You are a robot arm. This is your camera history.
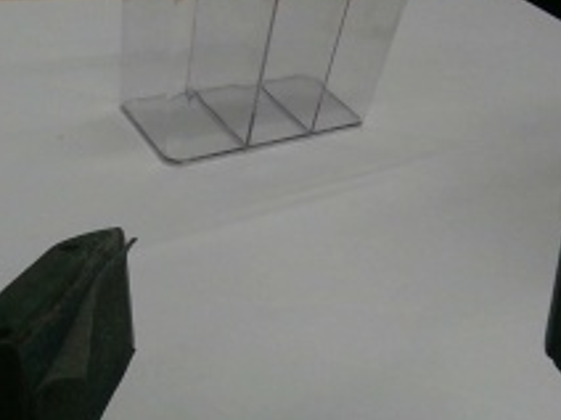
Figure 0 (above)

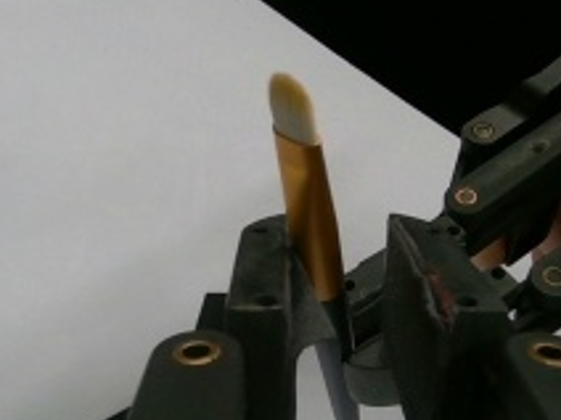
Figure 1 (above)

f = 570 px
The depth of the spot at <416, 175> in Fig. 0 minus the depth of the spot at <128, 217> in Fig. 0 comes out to 7.4 centimetres.
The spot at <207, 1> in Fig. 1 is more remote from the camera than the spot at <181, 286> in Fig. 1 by 22.6 centimetres.
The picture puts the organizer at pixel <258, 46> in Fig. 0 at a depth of 25.0 centimetres.
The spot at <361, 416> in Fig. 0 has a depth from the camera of 18.4 centimetres.
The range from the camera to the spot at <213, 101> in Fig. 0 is 25.5 centimetres.
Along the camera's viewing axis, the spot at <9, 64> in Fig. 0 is 30.3 centimetres out.
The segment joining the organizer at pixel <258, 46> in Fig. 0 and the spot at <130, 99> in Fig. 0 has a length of 7.1 centimetres.
